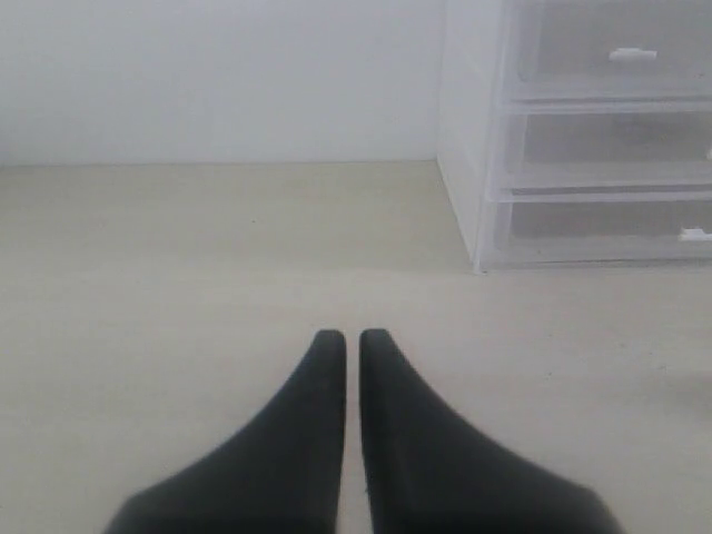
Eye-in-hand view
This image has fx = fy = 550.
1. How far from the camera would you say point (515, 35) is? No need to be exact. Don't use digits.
Thirty-nine centimetres
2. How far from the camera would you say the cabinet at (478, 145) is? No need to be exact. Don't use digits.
Forty-five centimetres
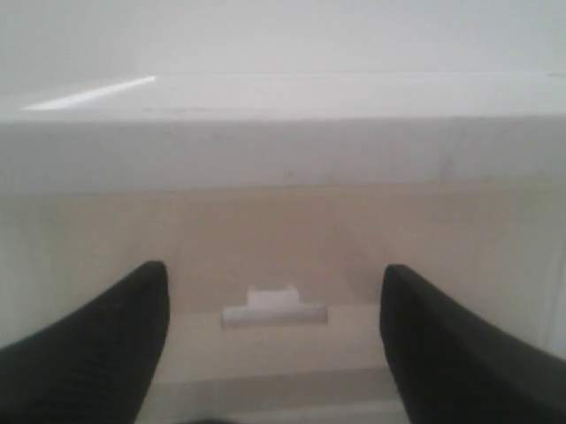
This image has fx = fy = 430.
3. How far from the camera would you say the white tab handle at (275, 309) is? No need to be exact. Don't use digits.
Fourteen centimetres
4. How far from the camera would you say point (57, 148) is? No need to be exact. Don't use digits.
Nine centimetres
